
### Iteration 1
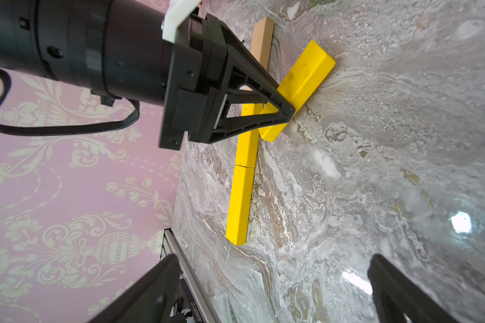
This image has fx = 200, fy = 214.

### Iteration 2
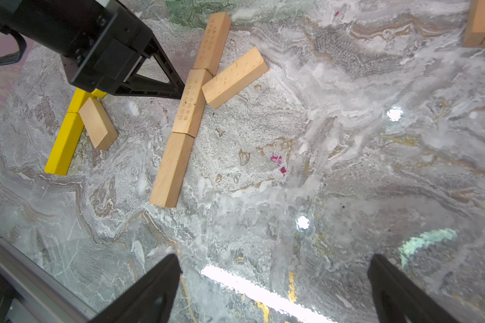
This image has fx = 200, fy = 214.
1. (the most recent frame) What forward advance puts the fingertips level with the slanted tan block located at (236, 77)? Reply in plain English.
Along where the gripper points, the separation between its tips and the slanted tan block located at (236, 77) is 15.9 cm.
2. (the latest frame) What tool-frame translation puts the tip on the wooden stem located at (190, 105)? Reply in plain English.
Your fingertips get to the wooden stem located at (190, 105) if you move the hand 9.4 cm to the left, 3.6 cm up and 16.0 cm forward.
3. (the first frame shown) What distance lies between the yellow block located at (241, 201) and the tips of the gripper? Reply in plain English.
From the fingertips, the distance to the yellow block located at (241, 201) comes to 15.4 cm.
